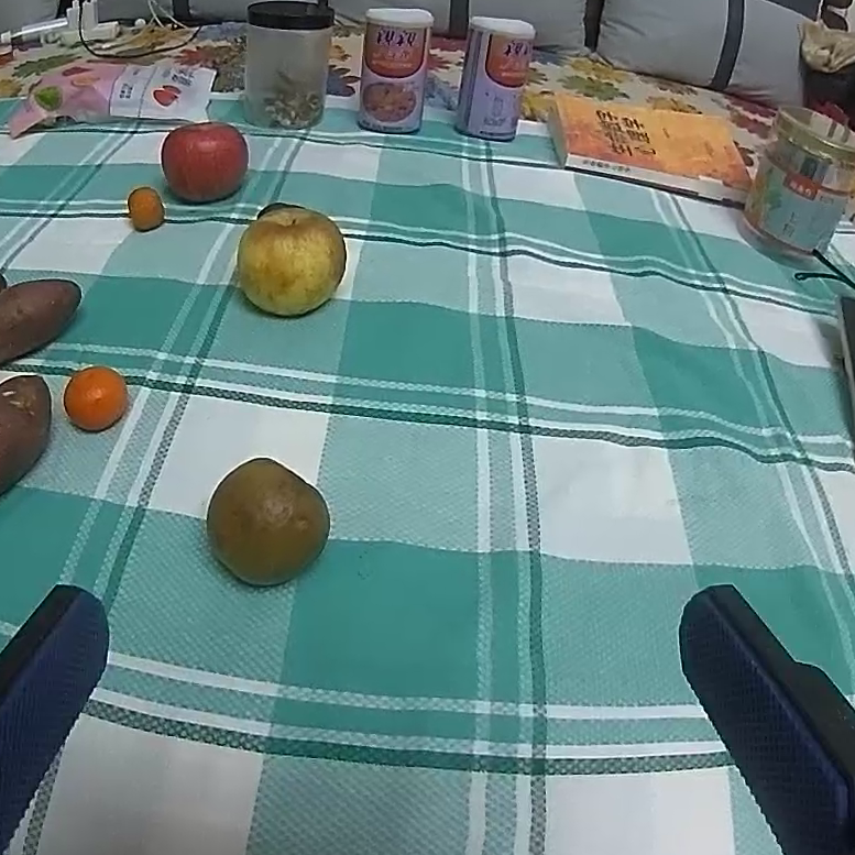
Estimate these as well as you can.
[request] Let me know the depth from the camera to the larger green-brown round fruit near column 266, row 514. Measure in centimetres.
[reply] About 24.7 centimetres.
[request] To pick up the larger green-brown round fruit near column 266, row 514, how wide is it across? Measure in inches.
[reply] About 1.8 inches.
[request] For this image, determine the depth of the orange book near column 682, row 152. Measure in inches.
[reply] About 24.5 inches.
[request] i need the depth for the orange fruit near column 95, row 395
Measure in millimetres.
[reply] About 311 millimetres.
